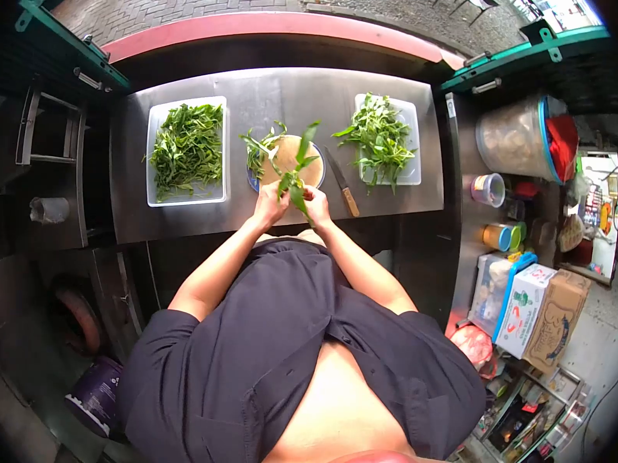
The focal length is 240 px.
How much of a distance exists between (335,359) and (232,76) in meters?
0.881

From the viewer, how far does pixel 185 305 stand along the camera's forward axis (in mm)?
368

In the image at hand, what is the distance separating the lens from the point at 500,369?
0.971m

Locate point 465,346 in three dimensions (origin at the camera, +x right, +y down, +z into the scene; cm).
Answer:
(85.2, 61.9, 96.9)

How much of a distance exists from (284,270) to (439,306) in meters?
1.098

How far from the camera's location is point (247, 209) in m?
0.804

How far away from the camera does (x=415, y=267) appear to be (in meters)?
1.376

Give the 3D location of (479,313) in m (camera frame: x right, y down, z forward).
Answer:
(0.913, 0.436, 0.968)

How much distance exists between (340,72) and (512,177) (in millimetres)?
1003

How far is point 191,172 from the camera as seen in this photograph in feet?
2.324

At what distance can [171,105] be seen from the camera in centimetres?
63.8

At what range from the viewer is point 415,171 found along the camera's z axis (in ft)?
2.882

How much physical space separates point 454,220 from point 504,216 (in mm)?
398

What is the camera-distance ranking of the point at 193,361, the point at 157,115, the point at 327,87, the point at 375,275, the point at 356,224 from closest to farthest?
1. the point at 193,361
2. the point at 375,275
3. the point at 157,115
4. the point at 327,87
5. the point at 356,224

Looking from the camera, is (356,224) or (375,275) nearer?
(375,275)

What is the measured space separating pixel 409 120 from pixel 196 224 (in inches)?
36.51

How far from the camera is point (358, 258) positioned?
1.695 ft

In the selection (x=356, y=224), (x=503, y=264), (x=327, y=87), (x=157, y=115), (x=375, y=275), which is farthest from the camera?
(x=356, y=224)

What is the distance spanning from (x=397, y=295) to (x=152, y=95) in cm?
101.0

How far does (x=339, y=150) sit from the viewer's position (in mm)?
822

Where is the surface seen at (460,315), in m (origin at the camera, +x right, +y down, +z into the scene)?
(0.835, 0.461, 1.047)

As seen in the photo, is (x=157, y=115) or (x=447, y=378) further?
(x=157, y=115)

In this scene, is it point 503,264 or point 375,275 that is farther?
point 503,264
